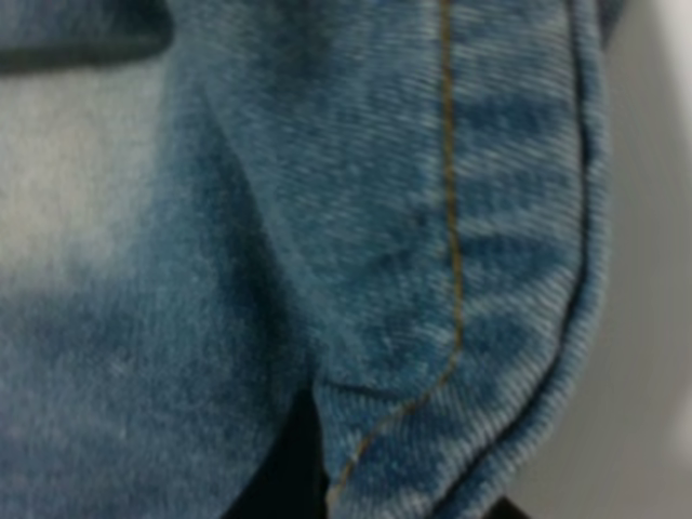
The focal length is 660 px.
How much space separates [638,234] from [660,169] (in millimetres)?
12

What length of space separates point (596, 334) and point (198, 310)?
7.6 cm

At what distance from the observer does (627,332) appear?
0.121 meters

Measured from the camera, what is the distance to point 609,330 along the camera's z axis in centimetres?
12.2

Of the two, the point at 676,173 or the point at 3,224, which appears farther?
the point at 3,224

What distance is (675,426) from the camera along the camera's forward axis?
12.1 centimetres

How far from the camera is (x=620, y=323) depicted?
4.77 inches

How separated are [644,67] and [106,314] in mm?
112

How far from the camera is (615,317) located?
0.398ft

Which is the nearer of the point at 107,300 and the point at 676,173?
the point at 676,173

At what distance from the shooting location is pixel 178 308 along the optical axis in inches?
5.22

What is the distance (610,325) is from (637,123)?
1.43 inches

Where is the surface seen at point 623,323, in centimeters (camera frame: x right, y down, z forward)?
(5.0, 1.2, 12.1)

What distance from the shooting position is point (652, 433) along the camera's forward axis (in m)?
0.122

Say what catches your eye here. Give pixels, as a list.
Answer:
- denim (357, 261)

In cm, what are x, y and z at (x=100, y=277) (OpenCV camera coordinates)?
(-5.1, 0.3, 13.6)

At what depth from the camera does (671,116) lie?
11.4cm
